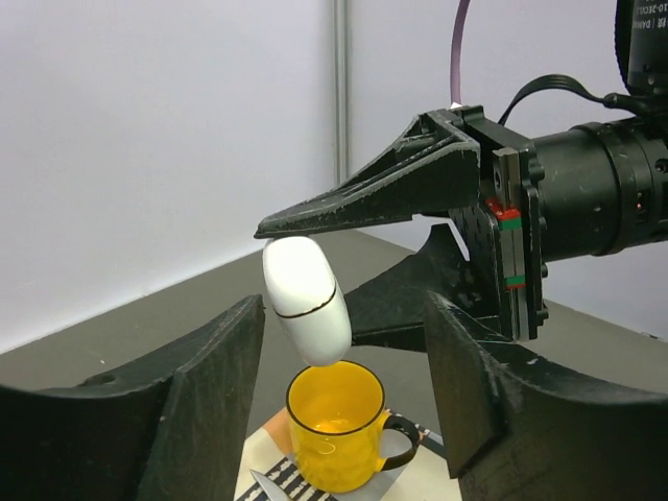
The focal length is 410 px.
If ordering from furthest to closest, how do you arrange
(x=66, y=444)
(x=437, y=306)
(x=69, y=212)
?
(x=69, y=212) > (x=437, y=306) > (x=66, y=444)

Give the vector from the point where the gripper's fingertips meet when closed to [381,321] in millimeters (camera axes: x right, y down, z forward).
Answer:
(16, 10, 17)

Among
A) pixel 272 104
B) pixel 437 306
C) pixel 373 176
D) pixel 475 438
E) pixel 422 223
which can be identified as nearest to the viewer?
pixel 475 438

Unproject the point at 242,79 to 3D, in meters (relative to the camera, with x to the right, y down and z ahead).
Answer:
(-0.172, -0.305, 0.722)

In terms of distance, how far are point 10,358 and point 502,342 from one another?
669 mm

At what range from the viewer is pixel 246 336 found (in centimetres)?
12.7

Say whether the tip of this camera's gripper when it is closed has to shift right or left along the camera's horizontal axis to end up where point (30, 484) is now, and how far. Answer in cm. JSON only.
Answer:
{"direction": "left", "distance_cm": 3.6}

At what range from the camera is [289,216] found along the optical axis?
0.149 metres

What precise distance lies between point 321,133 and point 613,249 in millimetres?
779

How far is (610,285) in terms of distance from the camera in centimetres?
63.5

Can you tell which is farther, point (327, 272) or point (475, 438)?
point (327, 272)

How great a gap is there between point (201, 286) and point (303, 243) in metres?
0.611

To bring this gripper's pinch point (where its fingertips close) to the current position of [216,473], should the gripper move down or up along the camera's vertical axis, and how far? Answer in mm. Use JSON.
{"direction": "down", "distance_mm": 35}

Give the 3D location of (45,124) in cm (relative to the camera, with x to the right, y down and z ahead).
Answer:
(-39.4, -17.0, 54.0)

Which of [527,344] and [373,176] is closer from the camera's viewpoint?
[373,176]

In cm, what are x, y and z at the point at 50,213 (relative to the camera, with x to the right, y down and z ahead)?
(-41.1, -5.4, 57.4)

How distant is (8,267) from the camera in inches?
21.96

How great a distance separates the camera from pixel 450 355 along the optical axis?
0.111 metres

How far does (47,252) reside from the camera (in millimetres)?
585

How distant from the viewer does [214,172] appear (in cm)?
73.8

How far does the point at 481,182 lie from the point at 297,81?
72.6 centimetres

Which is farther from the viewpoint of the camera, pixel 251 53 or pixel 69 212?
pixel 251 53

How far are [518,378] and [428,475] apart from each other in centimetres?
36.2

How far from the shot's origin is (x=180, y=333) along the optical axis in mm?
586

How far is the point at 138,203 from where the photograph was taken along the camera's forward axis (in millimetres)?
657

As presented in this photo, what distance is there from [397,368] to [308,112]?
56.8 centimetres

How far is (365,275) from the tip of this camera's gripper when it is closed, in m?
0.589
